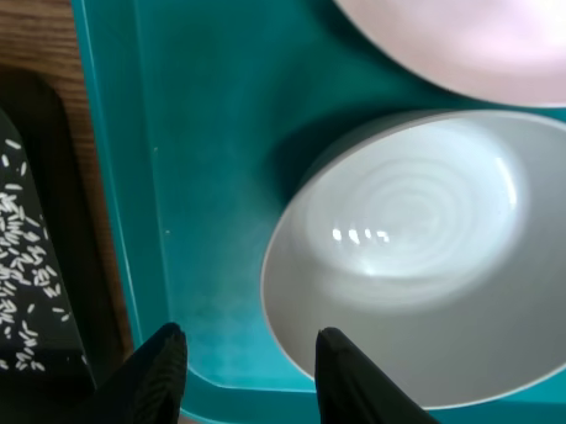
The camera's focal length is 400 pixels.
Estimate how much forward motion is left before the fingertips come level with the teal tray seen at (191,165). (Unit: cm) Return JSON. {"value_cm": 8.6}
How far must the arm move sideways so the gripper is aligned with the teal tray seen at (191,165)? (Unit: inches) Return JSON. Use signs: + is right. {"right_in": -1.0}
